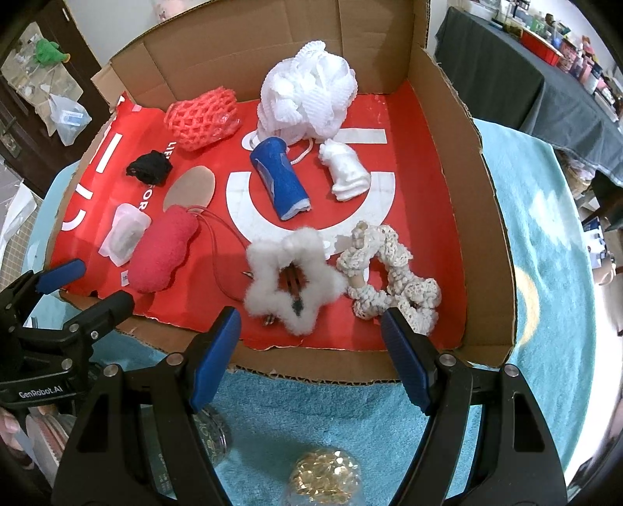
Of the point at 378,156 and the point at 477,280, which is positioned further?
the point at 378,156

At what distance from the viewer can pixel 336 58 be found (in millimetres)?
142

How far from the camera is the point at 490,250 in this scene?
0.087 metres

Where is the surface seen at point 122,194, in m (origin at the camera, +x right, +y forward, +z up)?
(-0.211, 0.205, 0.061)

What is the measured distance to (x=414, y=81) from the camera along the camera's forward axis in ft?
0.568

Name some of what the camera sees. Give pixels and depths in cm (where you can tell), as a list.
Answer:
- white fluffy star scrunchie [292, 278]: 14.6 cm
- teal towel [545, 272]
- white mesh loofah [307, 97]
- blue roll [278, 177]: 16.7 cm
- small white cloth [346, 173]: 15.7 cm
- cream crochet scrunchie [389, 280]: 13.7 cm

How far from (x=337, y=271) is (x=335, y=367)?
0.054 meters

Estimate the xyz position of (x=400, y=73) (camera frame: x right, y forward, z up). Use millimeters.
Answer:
(95, 187, 181)

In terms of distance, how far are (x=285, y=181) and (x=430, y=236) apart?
0.352 ft

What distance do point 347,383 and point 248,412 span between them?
8.4 centimetres

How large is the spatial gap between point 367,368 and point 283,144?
0.171 meters

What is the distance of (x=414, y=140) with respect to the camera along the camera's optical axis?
0.175 m

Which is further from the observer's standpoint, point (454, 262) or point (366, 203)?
point (366, 203)

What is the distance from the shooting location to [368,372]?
0.098 m

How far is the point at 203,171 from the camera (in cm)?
18.5

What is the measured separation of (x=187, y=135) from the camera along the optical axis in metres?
0.178

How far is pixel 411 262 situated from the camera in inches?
5.86

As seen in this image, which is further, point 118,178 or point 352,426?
point 118,178
